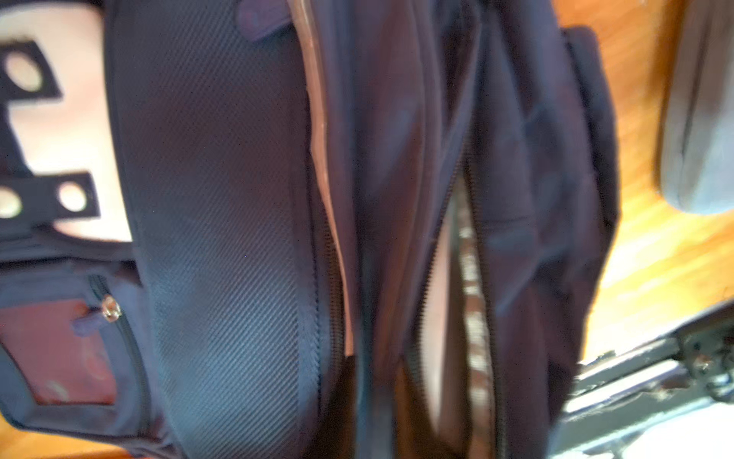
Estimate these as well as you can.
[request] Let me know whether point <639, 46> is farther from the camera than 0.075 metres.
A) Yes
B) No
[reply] A
